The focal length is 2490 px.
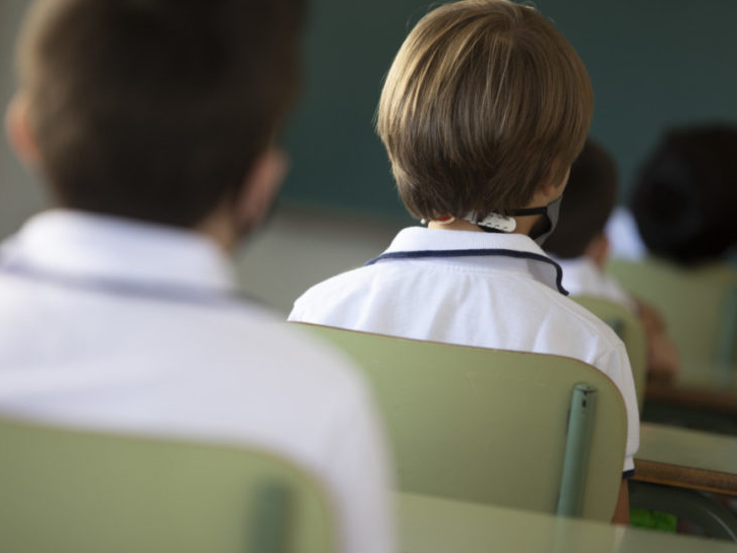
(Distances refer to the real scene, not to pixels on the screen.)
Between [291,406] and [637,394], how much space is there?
2.33 meters

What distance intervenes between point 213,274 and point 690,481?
1.78m

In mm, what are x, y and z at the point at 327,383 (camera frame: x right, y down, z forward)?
(-27, 71, 1653)

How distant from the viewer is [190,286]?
1.70 meters

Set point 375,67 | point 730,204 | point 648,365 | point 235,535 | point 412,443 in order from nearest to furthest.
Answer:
point 235,535 → point 412,443 → point 648,365 → point 730,204 → point 375,67

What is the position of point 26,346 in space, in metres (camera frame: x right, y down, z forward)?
(-0.22, 0.05, 1.63)

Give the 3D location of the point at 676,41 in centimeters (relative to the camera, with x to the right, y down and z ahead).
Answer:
(124, -95, 1001)

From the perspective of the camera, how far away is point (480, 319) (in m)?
3.15

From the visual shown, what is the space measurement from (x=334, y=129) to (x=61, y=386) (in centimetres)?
914

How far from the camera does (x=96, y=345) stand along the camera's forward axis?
1.62 metres

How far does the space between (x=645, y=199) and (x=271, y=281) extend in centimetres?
424

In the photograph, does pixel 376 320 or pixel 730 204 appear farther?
pixel 730 204

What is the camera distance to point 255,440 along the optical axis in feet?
5.33

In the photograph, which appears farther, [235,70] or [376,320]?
[376,320]

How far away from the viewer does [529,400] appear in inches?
107

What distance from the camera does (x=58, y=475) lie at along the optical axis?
5.16ft

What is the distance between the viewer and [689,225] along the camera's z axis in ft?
23.0

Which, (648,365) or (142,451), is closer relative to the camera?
(142,451)

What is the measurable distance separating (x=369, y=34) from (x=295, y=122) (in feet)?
1.79

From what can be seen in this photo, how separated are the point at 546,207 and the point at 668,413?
2.36 meters

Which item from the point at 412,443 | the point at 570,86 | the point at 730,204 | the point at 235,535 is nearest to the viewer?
the point at 235,535

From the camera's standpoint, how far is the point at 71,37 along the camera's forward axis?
1711 mm

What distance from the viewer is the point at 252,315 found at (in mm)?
1703
